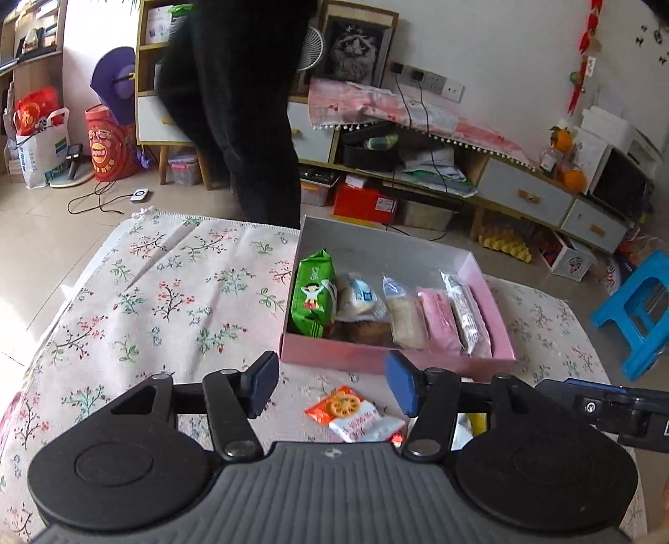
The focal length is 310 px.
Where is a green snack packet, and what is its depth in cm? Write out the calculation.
Location: (314, 293)
Opposite edges: (294, 289), (336, 296)
Span in the image = √((336 - 294)² + (296 - 289)²) = 43 px
Real span ≈ 4.1 cm
Distance = focal length × real span / span in the image = 310 × 4.1 / 43 = 29.6 cm
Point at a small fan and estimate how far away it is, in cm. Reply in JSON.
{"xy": [312, 50], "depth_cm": 82.7}
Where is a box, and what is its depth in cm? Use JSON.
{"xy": [568, 257], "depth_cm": 112.3}
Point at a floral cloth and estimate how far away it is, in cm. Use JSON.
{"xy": [187, 299], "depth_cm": 31.7}
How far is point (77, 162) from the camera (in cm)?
103.4
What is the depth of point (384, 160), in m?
0.973
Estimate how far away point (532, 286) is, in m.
1.073
